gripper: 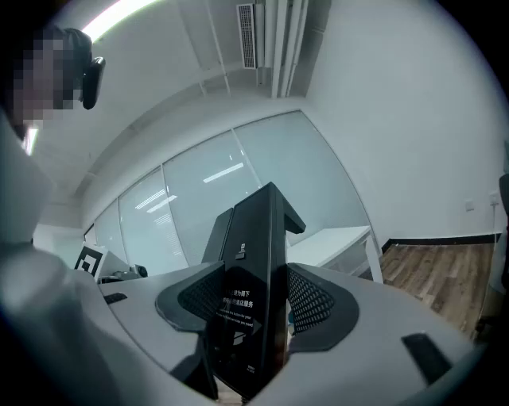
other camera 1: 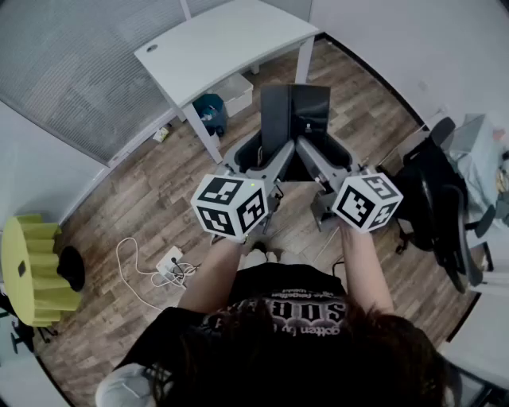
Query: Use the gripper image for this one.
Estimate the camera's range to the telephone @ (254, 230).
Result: approximately 0.12 m
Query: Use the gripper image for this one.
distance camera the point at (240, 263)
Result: approximately 0.11 m
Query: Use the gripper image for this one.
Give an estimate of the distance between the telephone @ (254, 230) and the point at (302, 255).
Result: approximately 0.75 m
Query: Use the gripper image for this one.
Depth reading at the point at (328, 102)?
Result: approximately 1.12 m
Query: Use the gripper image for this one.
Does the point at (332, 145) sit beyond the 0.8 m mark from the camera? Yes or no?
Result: yes
